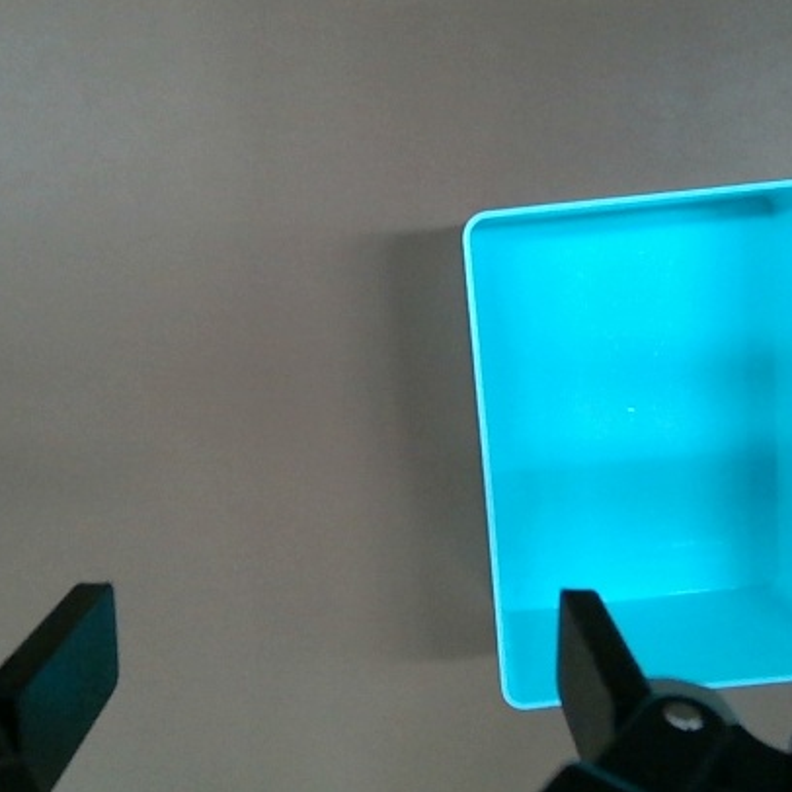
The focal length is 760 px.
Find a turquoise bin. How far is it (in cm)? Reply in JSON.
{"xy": [675, 342], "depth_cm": 53.8}
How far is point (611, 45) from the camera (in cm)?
50.9
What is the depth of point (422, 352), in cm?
53.8
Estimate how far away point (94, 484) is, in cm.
55.2
